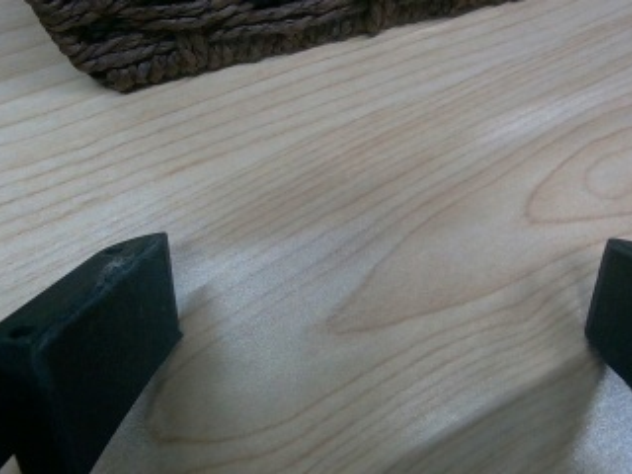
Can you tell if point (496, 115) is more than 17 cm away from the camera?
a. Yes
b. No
b
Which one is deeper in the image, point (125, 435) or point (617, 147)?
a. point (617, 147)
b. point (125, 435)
a
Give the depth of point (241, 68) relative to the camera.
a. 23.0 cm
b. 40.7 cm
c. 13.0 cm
c
